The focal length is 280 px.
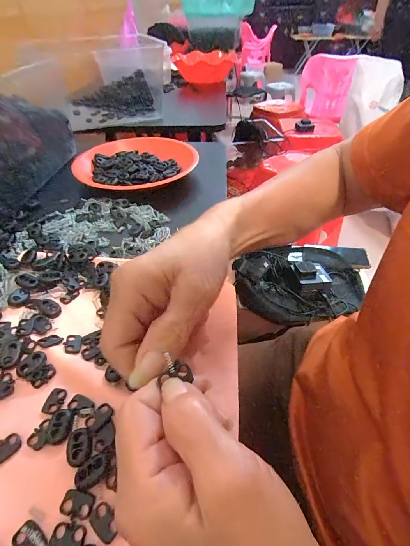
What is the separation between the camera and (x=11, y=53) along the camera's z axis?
915 mm

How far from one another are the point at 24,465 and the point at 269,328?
1.631 feet

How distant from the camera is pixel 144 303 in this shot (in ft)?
0.535

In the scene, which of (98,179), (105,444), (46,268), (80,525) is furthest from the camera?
(98,179)

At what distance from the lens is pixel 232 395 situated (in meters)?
0.204

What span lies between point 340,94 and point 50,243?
7.401ft

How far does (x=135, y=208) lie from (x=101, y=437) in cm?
28.2

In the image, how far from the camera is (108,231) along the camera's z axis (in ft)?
1.160

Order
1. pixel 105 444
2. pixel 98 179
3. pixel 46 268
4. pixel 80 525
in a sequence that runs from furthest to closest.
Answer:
pixel 98 179
pixel 46 268
pixel 105 444
pixel 80 525

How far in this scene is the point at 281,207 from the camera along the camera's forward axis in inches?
10.42

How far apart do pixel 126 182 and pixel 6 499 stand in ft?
1.153

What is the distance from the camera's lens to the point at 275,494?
11.0 centimetres

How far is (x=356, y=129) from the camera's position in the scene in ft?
6.221

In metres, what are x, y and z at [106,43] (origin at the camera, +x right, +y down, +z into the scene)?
(-0.300, -0.698, 0.860)

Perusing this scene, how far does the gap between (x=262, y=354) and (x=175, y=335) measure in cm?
47.3

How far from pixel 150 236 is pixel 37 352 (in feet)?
0.563

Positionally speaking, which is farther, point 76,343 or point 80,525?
point 76,343

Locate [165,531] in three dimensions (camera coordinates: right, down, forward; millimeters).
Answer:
(-14, 93, 102)

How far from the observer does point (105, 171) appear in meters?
0.426

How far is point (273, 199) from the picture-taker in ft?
0.839

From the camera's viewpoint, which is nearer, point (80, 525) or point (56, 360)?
point (80, 525)

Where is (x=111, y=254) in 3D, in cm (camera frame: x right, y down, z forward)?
(-10.6, -2.1, 32.2)

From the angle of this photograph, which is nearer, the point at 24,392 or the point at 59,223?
the point at 24,392
